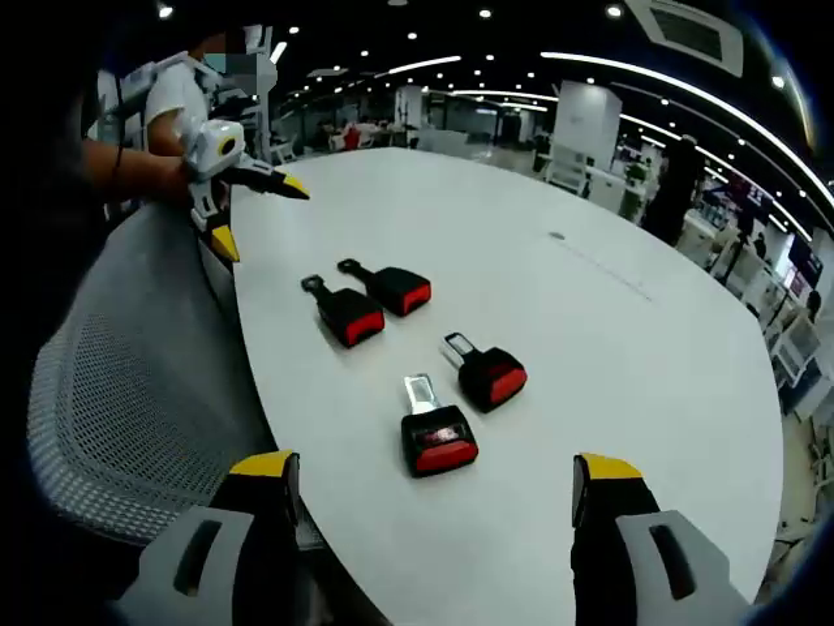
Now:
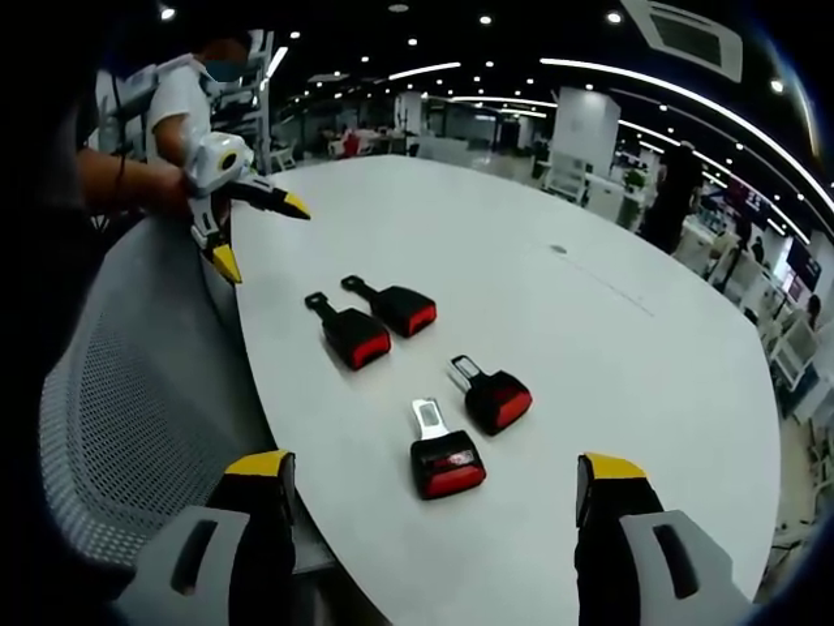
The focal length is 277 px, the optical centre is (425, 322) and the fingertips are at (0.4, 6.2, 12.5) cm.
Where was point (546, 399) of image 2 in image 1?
[541, 378]
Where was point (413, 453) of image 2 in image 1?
[404, 428]
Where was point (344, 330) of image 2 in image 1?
[338, 309]
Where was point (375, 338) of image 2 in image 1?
[369, 316]
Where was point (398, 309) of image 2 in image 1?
[392, 289]
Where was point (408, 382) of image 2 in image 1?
[402, 359]
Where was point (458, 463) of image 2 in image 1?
[449, 437]
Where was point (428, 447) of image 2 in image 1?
[419, 422]
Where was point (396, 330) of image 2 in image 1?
[391, 309]
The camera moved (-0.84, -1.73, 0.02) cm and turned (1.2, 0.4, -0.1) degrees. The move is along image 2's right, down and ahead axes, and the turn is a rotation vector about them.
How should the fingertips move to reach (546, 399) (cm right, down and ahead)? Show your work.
Match in image 1: (541, 378)
Lens distortion: too large to triangulate
Estimated depth ≈ 26.8 cm
Right of the camera ≈ 12.9 cm
Down from the camera ≈ 8.2 cm
From the fingertips = (right, down, depth) - fingertips = (12.9, 8.2, 26.8) - (0.4, 6.2, 12.5) = (12.5, 2.0, 14.3) cm
Between the fingers? no
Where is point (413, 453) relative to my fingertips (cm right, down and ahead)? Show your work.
Match in image 1: (404, 428)
Lens distortion: too large to triangulate
Estimated depth ≈ 19.9 cm
Right of the camera ≈ -0.9 cm
Down from the camera ≈ 10.2 cm
From the fingertips = (right, down, depth) - fingertips = (-0.9, 10.2, 19.9) - (0.4, 6.2, 12.5) = (-1.3, 4.0, 7.4) cm
Between the fingers? no
